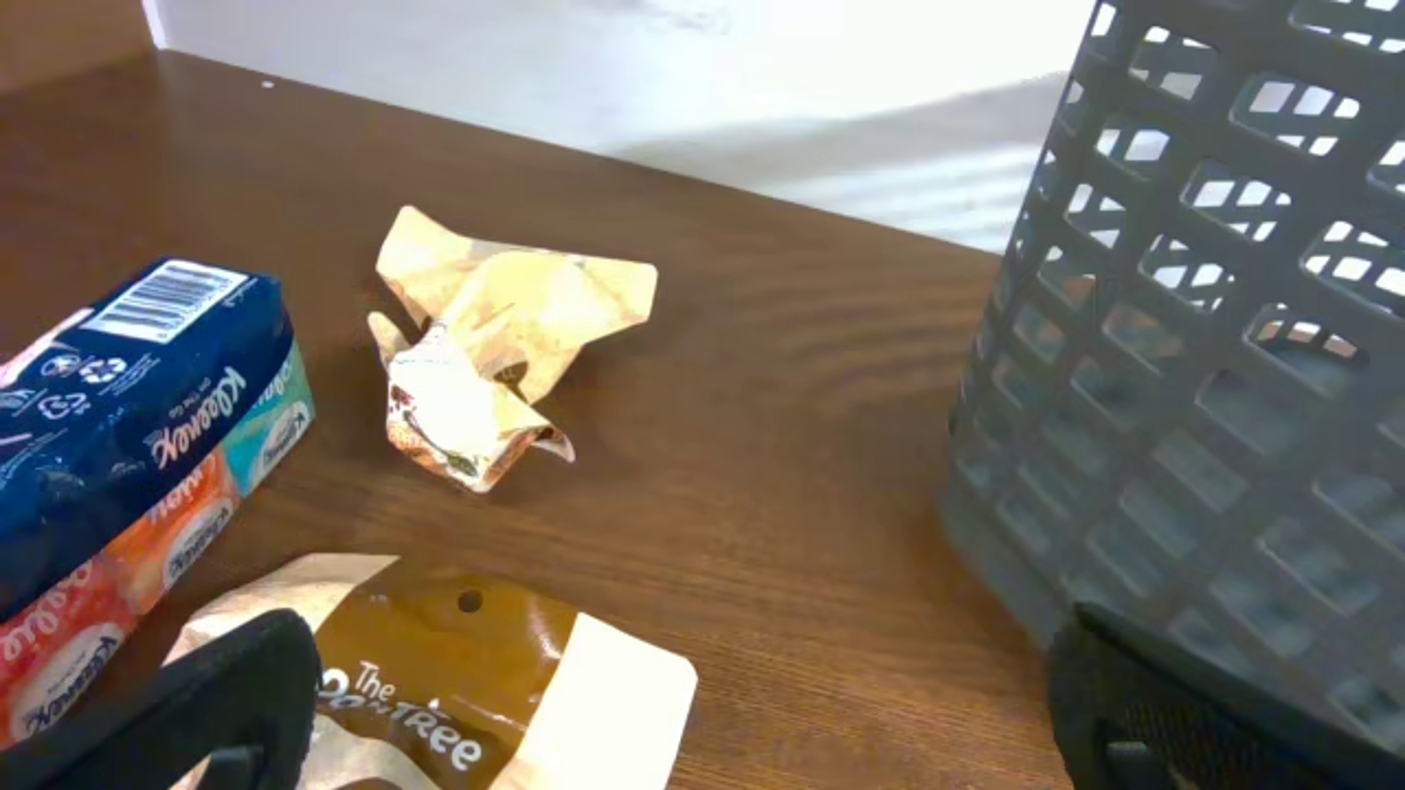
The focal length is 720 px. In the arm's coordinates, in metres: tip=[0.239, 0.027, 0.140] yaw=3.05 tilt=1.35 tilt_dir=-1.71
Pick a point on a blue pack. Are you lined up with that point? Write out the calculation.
Blue pack: at (163, 374)
Spot straight below the gripper: below the image
Gap right in the image ≈ -0.159 m
Gap up in the image ≈ 0.126 m
Image right, in the arm's axes = (cos(yaw), sin(yaw)) = (cos(3.05), sin(3.05)) = (-0.996, 0.091)
Image up, in the arm's axes = (-sin(yaw), cos(yaw)) = (-0.091, -0.996)
Move = gap right * image right + gap up * image up = -0.159 * (-0.996, 0.091) + 0.126 * (-0.091, -0.996) = (0.147, -0.140) m
Goal = tip + move = (0.239, 0.027) + (0.147, -0.140) = (0.386, -0.113) m
Distance to move = sqrt(0.147^2 + (-0.140)^2) = 0.203 m
Lined up (within 0.02 m)? 0.203 >= 0.02, so no
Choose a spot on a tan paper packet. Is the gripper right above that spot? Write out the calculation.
Tan paper packet: at (510, 306)
Spot straight below the gripper: below the image
Gap right in the image ≈ -0.070 m
Gap up in the image ≈ 0.230 m
Image right, in the arm's axes = (cos(yaw), sin(yaw)) = (cos(3.05), sin(3.05)) = (-0.996, 0.091)
Image up, in the arm's axes = (-sin(yaw), cos(yaw)) = (-0.091, -0.996)
Move = gap right * image right + gap up * image up = -0.070 * (-0.996, 0.091) + 0.230 * (-0.091, -0.996) = (0.049, -0.235) m
Goal = tip + move = (0.239, 0.027) + (0.049, -0.235) = (0.288, -0.208) m
Distance to move = sqrt(0.049^2 + (-0.235)^2) = 0.240 m
Lined up (within 0.02 m)? 0.240 >= 0.02, so no
